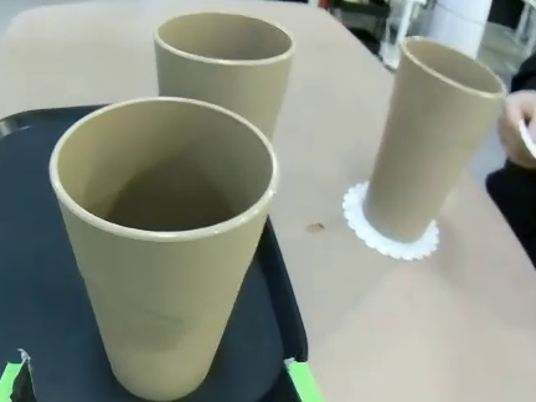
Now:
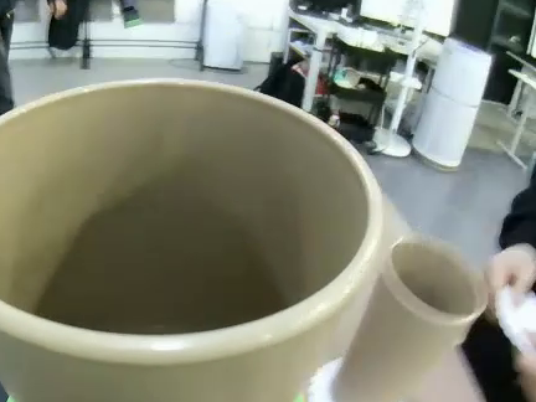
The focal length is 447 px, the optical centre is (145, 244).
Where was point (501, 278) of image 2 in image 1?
[517, 112]
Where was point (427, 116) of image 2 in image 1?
[433, 30]
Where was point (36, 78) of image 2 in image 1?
[34, 5]
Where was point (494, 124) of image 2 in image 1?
[501, 47]
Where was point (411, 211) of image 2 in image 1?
hidden
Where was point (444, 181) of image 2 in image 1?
hidden
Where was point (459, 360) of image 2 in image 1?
[483, 197]
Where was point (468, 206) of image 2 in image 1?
hidden
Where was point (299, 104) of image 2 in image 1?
hidden
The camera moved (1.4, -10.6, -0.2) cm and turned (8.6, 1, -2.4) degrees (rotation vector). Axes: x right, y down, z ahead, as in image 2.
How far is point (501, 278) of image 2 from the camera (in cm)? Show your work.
Same point in image 1: (517, 112)
Lens distortion: too large to triangulate
Depth ≈ 38.3 cm
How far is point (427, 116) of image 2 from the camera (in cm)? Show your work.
Same point in image 1: (433, 30)
Lens distortion: too large to triangulate
Depth ≈ 242.2 cm
